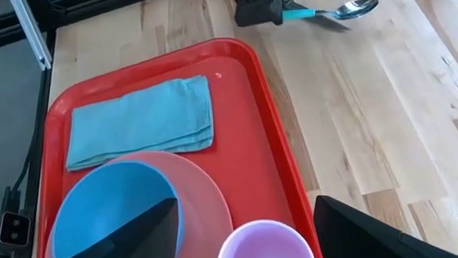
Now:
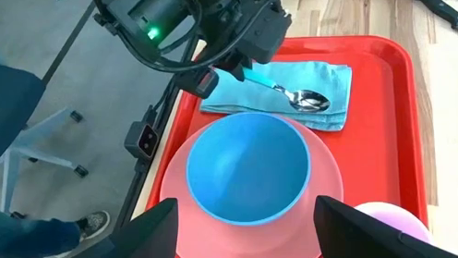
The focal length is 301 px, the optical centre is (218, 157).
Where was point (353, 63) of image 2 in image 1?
[206, 71]
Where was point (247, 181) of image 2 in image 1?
hidden
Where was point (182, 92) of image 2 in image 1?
[44, 156]
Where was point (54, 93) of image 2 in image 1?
out of view
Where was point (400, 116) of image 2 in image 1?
[261, 111]
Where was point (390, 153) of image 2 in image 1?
[263, 152]
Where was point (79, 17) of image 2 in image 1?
out of view
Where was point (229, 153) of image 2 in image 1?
[106, 211]
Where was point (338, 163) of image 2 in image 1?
[219, 179]
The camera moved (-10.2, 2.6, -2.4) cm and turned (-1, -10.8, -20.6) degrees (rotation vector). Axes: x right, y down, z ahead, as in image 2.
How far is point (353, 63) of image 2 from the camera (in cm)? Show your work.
Match in image 1: (206, 71)
Lens distortion: small
Without the rotation = (206, 71) rotated by (1, 10.8, 20.6) degrees = (295, 75)
Shift in x = 295 - 353 = -58 px
Pixels from centre = 295 - 218 = 77 px
Depth = (focal length * move right - pixels from centre * move ahead) / shift = (301 * (-10.2) - 77 * (-2.4)) / (-58) = (-3070.2 - (-184.8)) / (-58) = -2885.4 / (-58) = 49.7 cm
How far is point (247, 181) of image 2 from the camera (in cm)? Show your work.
Match in image 1: hidden, so can't triangulate
Depth ≈ 42.0 cm
